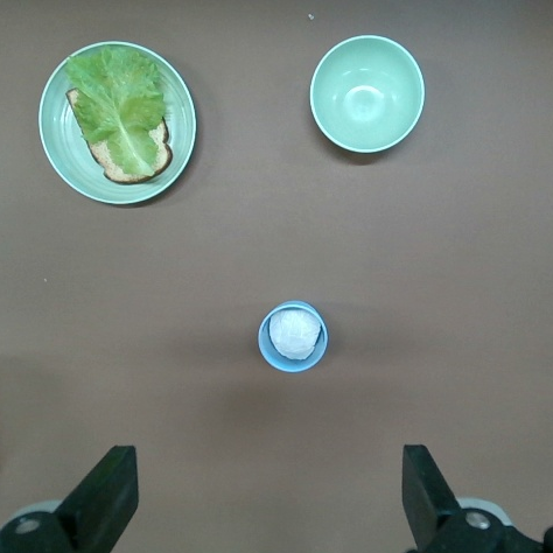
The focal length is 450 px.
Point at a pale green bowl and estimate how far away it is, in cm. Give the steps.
Pixel: (368, 92)
Edges: (367, 35), (367, 152)
Span in pixels = 152 - 35 = 117 px
True span ≈ 13.5 cm
Depth = focal length · true span / span in pixels = 450 · 13.5 / 117 = 51.9 cm
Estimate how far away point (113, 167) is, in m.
0.571
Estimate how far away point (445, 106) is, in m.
0.581
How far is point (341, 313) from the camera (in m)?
0.615
